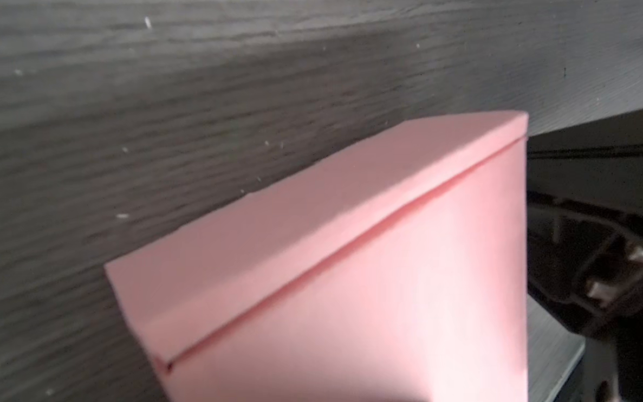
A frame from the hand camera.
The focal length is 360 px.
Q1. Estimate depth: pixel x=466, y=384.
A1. 98 mm.

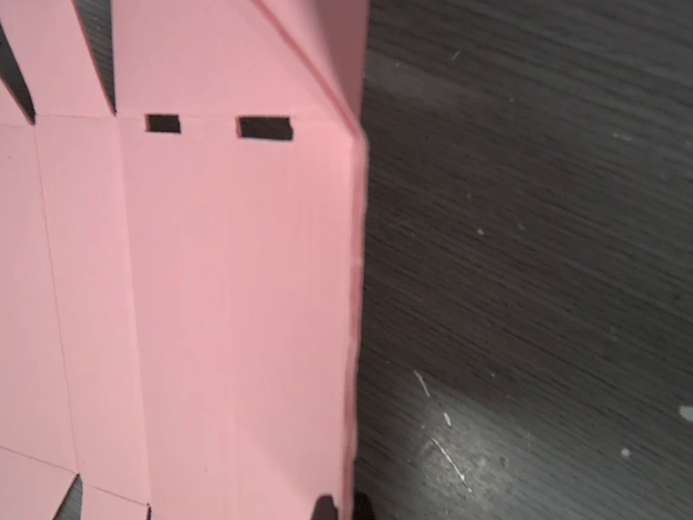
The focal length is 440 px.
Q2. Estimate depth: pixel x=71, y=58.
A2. 147 mm.

